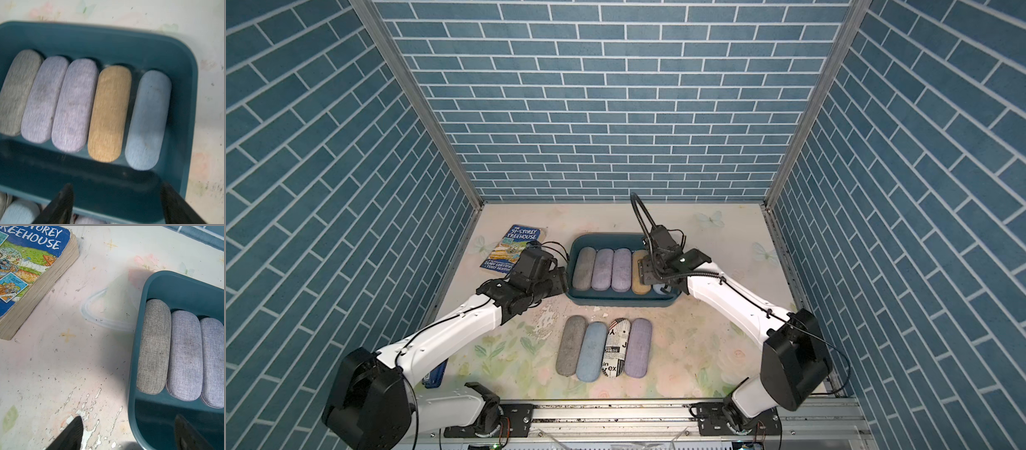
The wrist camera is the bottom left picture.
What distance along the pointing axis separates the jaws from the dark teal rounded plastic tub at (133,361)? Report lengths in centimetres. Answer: 6.8
